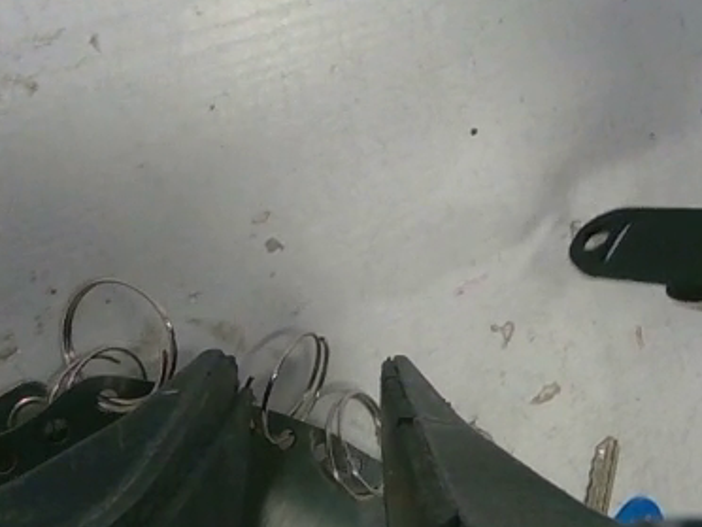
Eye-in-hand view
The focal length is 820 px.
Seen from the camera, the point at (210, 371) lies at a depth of 13 centimeters.
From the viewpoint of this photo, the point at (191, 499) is 10 centimeters away.
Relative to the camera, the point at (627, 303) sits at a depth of 24 centimeters.
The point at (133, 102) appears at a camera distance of 15 centimeters.
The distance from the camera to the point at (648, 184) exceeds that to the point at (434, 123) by 5 centimeters.
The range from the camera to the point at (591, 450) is 23 centimeters.
